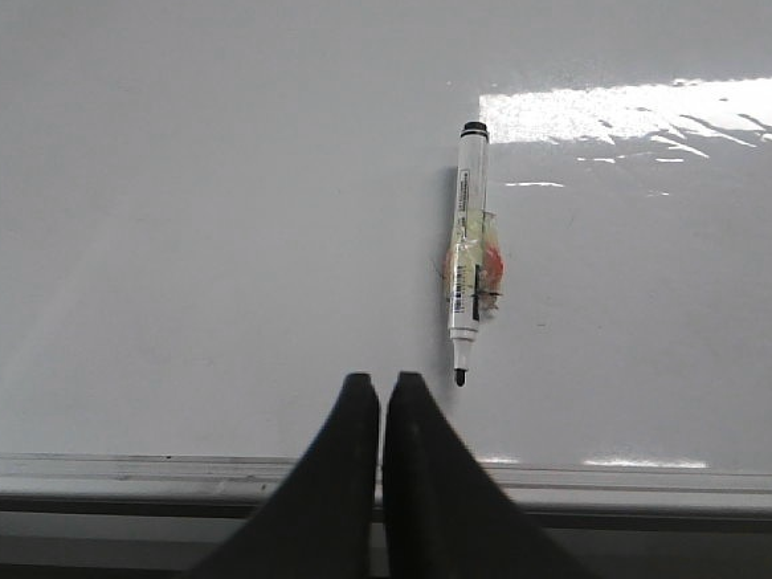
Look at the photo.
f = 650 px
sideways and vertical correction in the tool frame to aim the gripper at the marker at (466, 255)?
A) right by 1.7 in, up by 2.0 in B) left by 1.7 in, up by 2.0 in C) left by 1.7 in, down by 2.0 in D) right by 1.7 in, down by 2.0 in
D

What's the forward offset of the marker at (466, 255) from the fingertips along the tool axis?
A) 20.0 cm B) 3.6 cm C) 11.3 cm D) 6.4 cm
A

